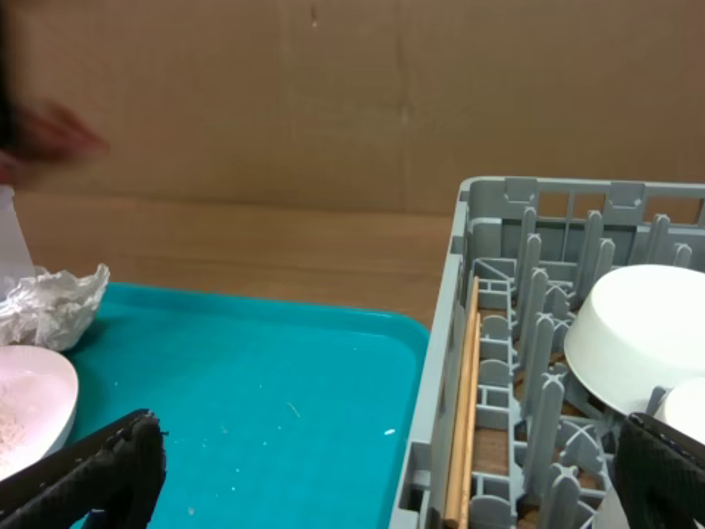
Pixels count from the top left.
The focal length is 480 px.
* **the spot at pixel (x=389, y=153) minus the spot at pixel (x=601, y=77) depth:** 10.8 cm
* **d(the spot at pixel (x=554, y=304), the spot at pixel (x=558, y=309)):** 0.5 cm
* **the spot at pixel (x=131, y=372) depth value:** 38.8 cm
